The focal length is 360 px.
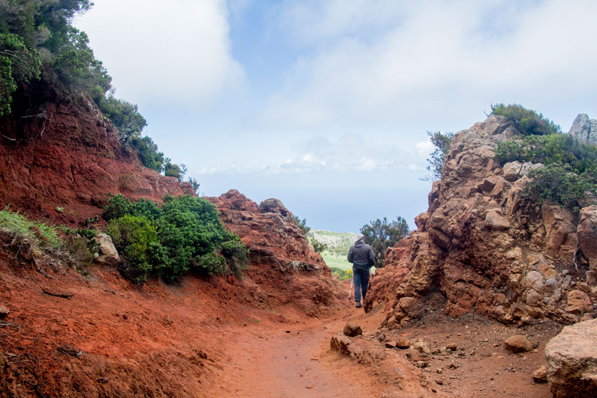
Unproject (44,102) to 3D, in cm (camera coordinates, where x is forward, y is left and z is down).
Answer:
(1397, 992, -375)

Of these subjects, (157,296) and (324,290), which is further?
(324,290)

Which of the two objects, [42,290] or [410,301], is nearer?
[42,290]

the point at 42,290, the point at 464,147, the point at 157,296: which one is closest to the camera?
the point at 42,290

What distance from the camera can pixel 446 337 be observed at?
8.05m

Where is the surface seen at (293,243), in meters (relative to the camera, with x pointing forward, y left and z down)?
(19.81, 0.28, 2.48)

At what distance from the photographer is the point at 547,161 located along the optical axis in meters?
9.73

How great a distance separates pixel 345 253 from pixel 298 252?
29833 millimetres

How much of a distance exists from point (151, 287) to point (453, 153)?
11.8 metres

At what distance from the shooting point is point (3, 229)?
726cm

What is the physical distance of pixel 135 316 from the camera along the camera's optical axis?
7.79 metres

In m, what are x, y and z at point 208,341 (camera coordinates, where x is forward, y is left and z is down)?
(9.32, 2.34, 3.70)

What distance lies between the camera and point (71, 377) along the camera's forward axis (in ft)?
14.4

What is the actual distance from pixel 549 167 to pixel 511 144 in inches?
118

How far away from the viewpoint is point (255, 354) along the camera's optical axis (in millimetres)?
9320

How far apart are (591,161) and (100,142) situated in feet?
60.9

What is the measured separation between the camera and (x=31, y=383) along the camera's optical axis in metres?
3.99

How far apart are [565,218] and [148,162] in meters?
20.6

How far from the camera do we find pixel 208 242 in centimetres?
1421

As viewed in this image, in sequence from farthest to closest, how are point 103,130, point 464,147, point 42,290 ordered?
point 103,130
point 464,147
point 42,290

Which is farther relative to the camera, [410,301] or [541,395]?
[410,301]

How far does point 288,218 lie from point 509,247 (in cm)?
1473

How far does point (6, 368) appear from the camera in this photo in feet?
12.9
